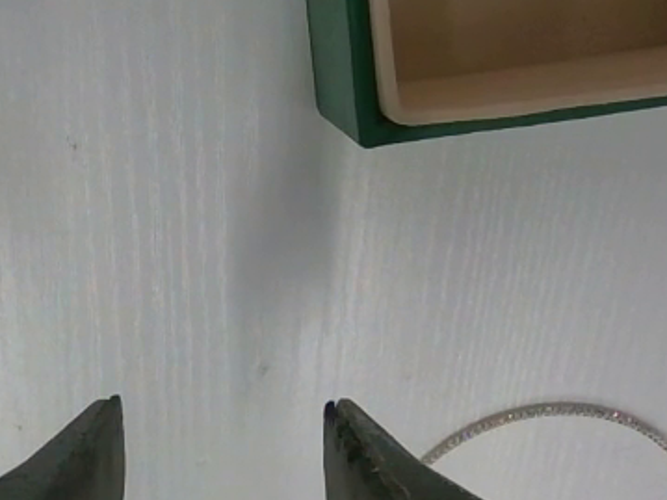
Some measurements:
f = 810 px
What depth would a depth sensor at the camera report for point column 168, row 110? Report lengths in inches. No need to be exact. Write numbers in words. Eight inches
How much is the distance from point column 114, row 447 to point column 541, row 212? Report lengths in inches. No need to be exact. Write numbers in words. Five inches
Point column 470, row 194 vs point column 114, row 447, which is nearer the lens? Point column 114, row 447
Compute the norm of the vector from point column 470, row 194 to point column 108, row 242. Report lengths in inches. No need to be exact. Write numbers in words. Four inches
